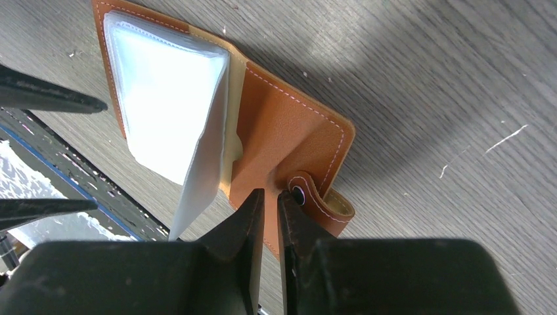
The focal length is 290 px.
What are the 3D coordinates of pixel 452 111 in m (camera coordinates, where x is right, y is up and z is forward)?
(0.071, 0.020, 0.113)

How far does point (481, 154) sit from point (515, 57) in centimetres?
4.0

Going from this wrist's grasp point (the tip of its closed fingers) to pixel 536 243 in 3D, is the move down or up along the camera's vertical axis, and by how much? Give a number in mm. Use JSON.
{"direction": "down", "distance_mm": 20}

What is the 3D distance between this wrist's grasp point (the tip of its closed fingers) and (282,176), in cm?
1.2

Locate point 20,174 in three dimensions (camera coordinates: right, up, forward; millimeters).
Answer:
(-346, -19, 382)

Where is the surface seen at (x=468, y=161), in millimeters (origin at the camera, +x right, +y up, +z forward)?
(83, 0, 121)

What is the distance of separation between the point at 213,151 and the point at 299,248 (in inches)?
3.86

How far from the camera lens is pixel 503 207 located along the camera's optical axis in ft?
0.413

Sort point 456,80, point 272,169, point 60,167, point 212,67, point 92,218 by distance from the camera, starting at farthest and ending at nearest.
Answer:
point 92,218 → point 60,167 → point 272,169 → point 212,67 → point 456,80

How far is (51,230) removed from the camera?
1.556 ft

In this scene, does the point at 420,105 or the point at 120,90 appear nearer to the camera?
the point at 420,105

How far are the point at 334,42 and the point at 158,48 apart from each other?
8.2 cm

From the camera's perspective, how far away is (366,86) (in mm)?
122

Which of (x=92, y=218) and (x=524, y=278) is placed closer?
(x=524, y=278)

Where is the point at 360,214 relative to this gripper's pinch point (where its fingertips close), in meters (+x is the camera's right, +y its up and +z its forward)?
(0.053, -0.013, 0.016)

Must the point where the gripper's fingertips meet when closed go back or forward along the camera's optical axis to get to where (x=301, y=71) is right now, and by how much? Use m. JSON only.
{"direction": "back", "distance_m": 0.019}

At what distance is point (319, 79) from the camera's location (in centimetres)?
12.9

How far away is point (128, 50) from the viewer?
0.461 feet

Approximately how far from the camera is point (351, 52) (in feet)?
0.383

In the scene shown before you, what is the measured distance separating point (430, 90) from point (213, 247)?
0.329ft

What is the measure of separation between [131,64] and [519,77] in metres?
0.167

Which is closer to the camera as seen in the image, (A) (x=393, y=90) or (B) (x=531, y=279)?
(A) (x=393, y=90)

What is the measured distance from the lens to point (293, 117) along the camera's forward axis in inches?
5.24

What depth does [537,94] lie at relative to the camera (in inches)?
3.86

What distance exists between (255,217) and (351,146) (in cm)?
6.5

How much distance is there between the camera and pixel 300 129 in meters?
0.134

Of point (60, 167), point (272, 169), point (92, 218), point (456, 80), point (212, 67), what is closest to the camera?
point (456, 80)
